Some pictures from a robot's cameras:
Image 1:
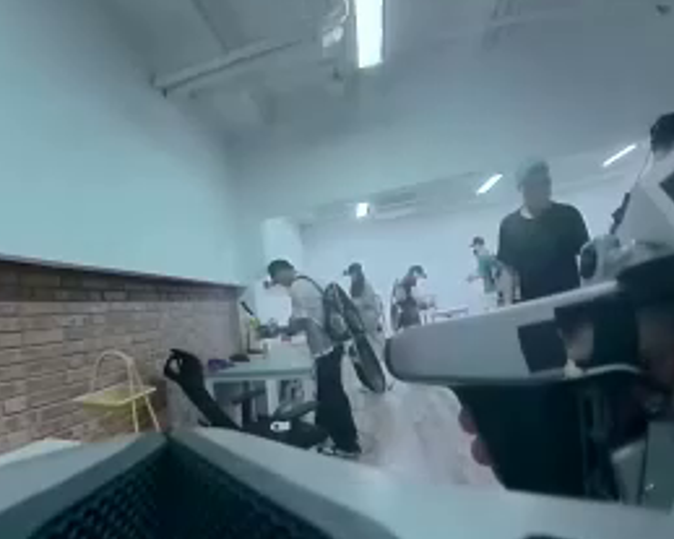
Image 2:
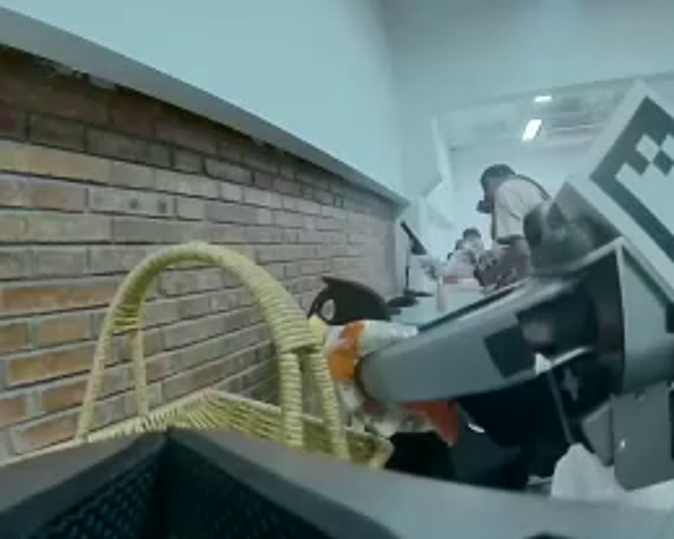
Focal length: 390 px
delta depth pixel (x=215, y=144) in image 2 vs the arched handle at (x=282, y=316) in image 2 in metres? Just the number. 0.82
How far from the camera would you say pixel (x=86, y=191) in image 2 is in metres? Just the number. 0.59
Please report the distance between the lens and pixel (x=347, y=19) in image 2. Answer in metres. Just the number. 1.92
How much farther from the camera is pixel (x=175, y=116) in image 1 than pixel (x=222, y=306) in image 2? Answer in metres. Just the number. 1.63
